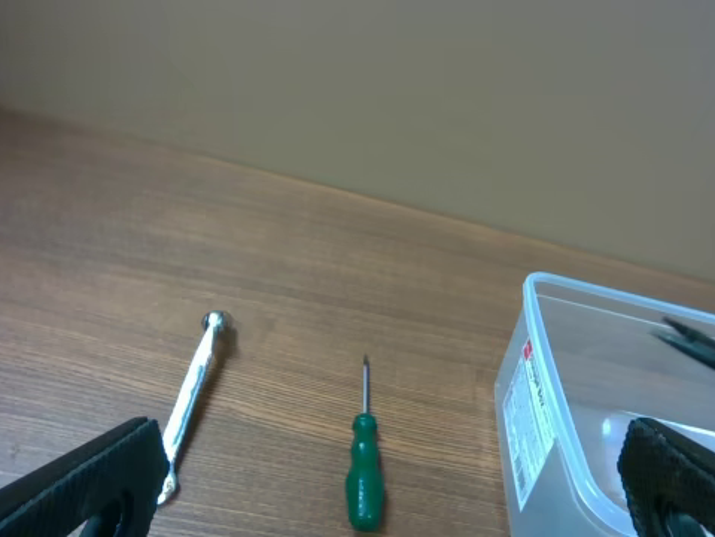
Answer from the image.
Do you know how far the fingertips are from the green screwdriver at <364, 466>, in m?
0.191 meters
